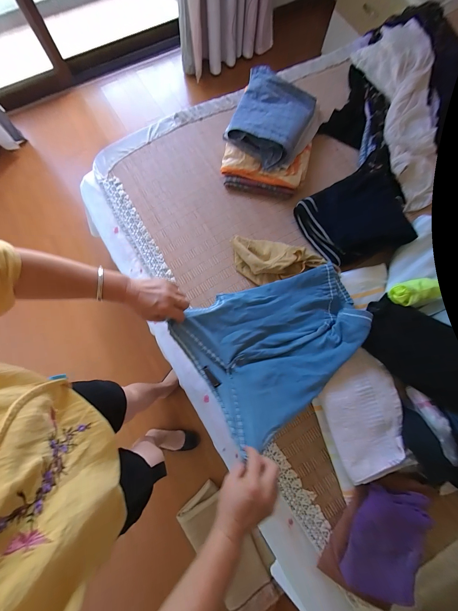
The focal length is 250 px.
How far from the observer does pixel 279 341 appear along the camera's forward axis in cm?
61.6

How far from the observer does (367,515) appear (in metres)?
0.565

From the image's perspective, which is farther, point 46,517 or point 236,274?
point 236,274

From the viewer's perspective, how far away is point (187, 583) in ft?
0.971

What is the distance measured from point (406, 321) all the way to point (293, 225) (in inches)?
16.39

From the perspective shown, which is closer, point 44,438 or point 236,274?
point 44,438

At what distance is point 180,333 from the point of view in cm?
49.6

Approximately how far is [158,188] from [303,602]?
1.227 metres

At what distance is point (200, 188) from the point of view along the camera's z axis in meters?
0.790

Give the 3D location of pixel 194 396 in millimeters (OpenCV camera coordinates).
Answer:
(-96, 253, 686)

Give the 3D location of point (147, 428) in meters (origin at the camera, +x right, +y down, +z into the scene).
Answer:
(-0.356, 0.538, 1.068)

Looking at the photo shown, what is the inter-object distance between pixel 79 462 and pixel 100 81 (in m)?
2.180

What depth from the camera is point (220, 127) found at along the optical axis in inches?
33.02

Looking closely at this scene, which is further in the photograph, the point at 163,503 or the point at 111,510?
the point at 163,503

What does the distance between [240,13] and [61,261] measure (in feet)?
7.078

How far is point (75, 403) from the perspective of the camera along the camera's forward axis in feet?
1.168

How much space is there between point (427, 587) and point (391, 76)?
1.557 meters

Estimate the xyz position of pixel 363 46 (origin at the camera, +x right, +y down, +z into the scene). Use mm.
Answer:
(544, -1047, 992)

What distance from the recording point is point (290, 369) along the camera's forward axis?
0.584 meters

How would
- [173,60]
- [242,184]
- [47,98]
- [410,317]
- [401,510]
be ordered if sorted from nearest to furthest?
[401,510] < [410,317] < [242,184] < [47,98] < [173,60]

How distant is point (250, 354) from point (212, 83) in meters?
1.975

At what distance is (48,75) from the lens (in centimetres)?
148.2

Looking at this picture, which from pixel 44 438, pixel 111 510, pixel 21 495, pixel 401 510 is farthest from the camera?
pixel 401 510
